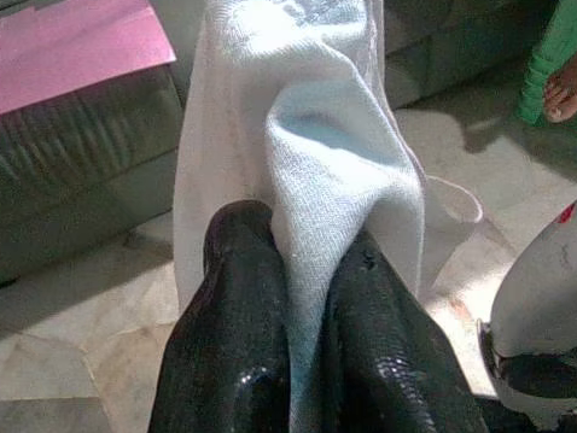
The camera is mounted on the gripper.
Relative to the camera, the point at (97, 171) sits at a depth of seventy-six centimetres.
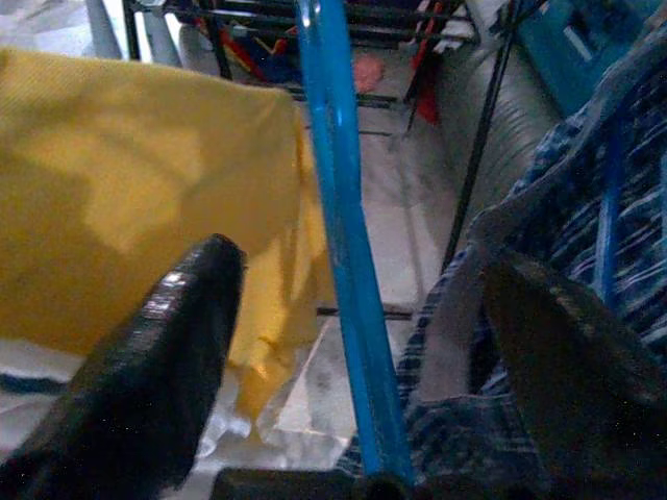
Relative to the camera, the point at (182, 193) sits at a depth of twenty-two centimetres.
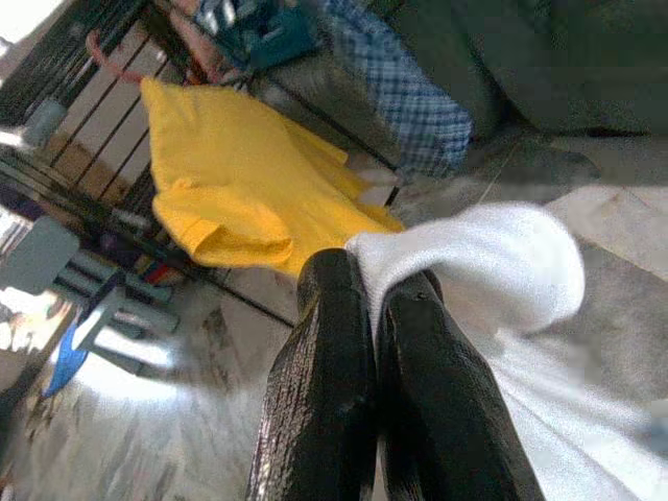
Relative to the camera, the point at (225, 366) sits at a depth of one hundred twenty-four centimetres.
